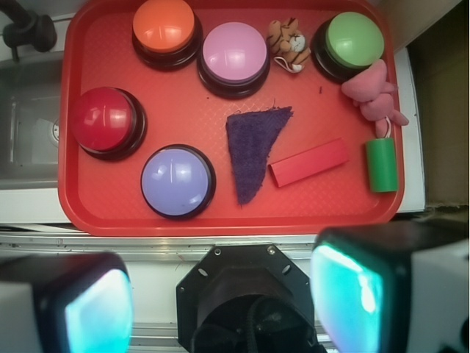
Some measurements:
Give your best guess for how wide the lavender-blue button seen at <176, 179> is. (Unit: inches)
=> 3.2 in.
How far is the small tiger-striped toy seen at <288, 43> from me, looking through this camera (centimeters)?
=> 26.7 cm.
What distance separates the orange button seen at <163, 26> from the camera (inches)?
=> 10.4 in.
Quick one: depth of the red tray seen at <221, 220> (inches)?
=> 11.3 in.
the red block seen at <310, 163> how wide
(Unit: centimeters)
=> 2.9 cm.
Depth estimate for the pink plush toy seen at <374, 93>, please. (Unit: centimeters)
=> 25.8 cm.
